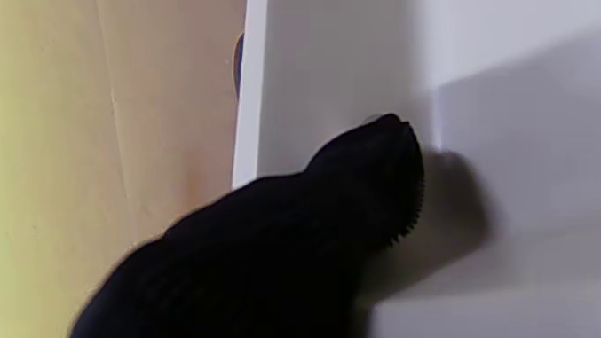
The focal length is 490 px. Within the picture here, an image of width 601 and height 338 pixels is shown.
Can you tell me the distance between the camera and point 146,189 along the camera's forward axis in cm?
35.3

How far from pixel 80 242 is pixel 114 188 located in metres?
0.046

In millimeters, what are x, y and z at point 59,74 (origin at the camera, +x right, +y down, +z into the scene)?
(-158, -63, 338)

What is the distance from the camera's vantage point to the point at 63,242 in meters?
0.356

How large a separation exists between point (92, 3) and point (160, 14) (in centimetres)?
4.2

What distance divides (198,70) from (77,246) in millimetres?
150

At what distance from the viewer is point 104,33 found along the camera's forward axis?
0.335 m

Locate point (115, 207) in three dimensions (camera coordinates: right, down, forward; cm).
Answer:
(-12.8, 2.7, 35.4)

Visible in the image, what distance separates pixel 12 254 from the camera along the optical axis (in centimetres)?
35.6

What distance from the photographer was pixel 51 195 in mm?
350

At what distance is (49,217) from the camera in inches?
13.89

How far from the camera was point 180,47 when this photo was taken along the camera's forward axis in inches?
13.35

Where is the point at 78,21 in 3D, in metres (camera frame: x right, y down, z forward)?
(-0.144, -0.096, 0.334)

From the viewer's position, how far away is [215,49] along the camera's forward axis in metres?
0.341

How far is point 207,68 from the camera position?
0.342m

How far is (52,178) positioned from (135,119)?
0.069 m

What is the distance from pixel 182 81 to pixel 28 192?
129mm

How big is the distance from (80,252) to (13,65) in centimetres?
13.2
